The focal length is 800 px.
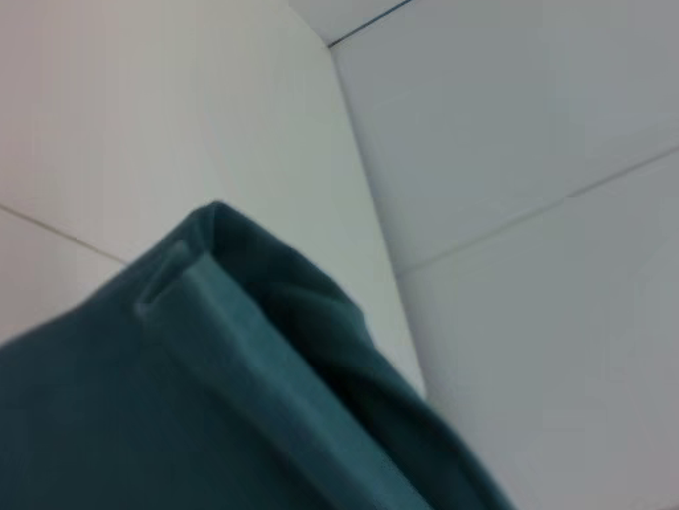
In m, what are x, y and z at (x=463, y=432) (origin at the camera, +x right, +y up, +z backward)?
(0.150, -0.215, -0.969)

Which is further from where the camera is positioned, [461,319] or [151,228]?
[461,319]

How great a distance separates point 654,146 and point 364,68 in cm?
43.9

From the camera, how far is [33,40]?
1.777 feet

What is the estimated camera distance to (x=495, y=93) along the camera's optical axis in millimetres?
1082

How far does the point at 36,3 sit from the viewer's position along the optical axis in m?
0.56

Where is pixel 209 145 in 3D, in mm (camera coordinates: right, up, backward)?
(-114, 97, -715)

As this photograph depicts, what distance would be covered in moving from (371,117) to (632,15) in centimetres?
37.1

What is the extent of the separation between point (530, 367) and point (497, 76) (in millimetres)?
399

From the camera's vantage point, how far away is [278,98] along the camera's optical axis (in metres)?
0.93

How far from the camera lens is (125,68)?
63.6cm

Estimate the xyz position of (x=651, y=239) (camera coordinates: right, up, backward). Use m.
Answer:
(0.362, 0.018, -0.930)

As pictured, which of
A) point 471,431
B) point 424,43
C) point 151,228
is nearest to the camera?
point 151,228

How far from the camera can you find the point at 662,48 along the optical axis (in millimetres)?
986

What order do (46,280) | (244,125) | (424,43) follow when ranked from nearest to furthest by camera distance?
1. (46,280)
2. (244,125)
3. (424,43)

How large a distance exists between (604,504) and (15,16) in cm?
73.6

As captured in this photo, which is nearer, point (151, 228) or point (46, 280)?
point (46, 280)

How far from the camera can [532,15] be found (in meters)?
1.08

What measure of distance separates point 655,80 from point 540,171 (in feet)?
0.56

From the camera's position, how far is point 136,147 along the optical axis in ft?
1.97

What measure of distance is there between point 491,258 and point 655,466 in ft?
1.02

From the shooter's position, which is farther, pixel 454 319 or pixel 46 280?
pixel 454 319

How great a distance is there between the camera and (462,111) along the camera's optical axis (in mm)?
1100
